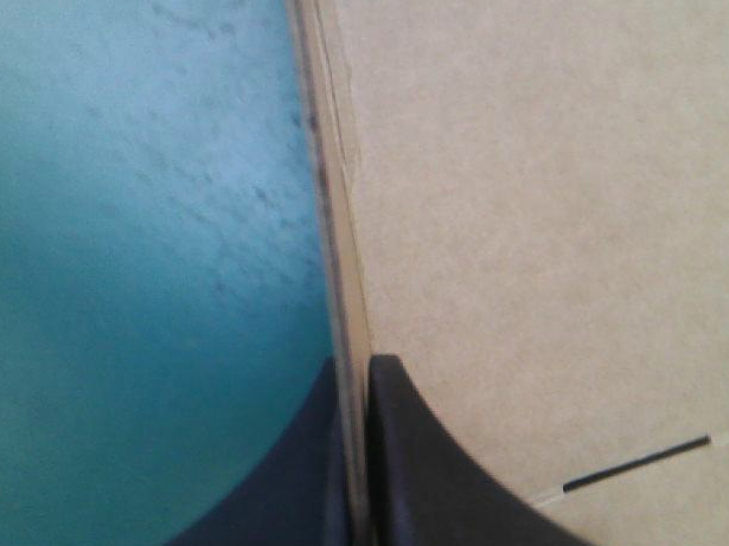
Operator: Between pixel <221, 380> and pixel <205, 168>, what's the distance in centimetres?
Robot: ~8.6 centimeters.
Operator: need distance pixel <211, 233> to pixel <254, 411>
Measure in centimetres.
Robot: ~7.3 centimeters.
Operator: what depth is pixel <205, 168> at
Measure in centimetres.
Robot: ~23.7 centimeters.
